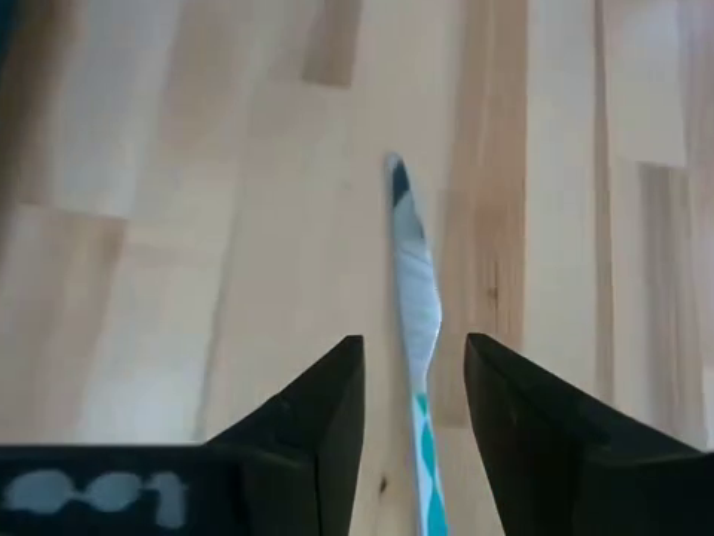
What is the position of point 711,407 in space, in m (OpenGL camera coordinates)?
(0.153, -0.060, -0.199)

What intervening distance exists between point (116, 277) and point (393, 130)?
0.132 m

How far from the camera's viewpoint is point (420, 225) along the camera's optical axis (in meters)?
0.207

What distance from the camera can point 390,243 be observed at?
20.5 cm

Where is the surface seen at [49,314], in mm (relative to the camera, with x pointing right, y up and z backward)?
(-119, -18, -189)

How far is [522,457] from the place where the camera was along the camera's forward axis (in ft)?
0.245

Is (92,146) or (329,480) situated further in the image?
(92,146)

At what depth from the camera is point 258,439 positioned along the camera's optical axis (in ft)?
0.200

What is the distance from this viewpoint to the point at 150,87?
0.702ft

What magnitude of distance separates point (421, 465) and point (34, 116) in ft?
0.703

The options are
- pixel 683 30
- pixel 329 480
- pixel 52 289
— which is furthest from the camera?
pixel 683 30

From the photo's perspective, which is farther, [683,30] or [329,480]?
[683,30]

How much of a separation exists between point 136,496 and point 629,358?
213mm

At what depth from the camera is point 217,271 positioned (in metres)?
0.197

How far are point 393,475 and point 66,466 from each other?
0.166 m

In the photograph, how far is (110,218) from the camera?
20.0 cm

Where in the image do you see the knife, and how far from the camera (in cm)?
[414, 300], 19.9 cm

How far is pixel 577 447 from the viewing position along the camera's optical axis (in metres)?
0.059
